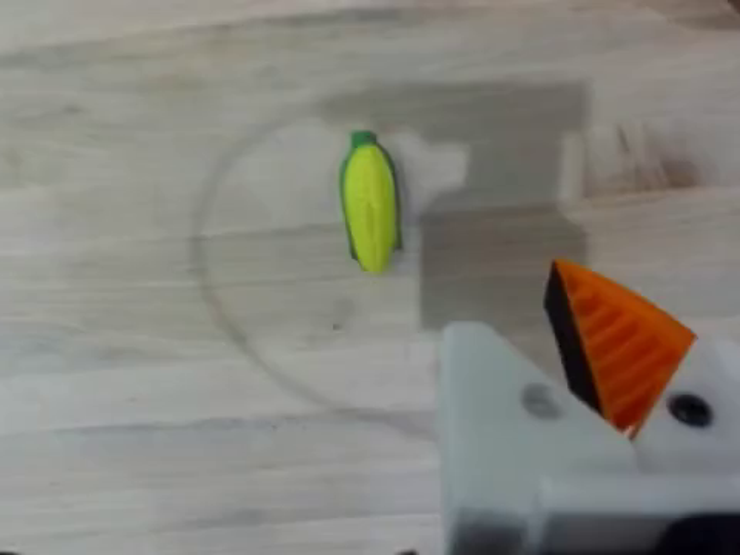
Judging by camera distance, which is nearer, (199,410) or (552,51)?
(552,51)

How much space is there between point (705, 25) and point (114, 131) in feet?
1.38

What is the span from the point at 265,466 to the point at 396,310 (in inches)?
5.94

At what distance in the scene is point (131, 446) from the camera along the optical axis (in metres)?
0.43

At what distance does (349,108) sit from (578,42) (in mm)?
163

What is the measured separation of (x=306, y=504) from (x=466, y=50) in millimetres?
345

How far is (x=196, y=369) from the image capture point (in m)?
0.42

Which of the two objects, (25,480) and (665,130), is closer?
(665,130)

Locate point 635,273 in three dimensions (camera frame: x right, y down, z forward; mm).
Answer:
(184, -3, 375)

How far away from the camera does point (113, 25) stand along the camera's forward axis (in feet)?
1.40

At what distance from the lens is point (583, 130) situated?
0.38 m

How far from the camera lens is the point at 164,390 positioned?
0.42m

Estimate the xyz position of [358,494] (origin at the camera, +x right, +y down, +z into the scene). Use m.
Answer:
(-0.008, 0.159, 0.412)

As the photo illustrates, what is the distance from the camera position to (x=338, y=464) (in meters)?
0.41

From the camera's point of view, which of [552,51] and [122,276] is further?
[122,276]

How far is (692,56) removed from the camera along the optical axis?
1.183 feet

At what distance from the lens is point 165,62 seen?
42.4cm

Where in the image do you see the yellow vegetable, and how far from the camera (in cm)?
[369,201], 35.5 cm

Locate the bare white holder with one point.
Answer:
(495,409)
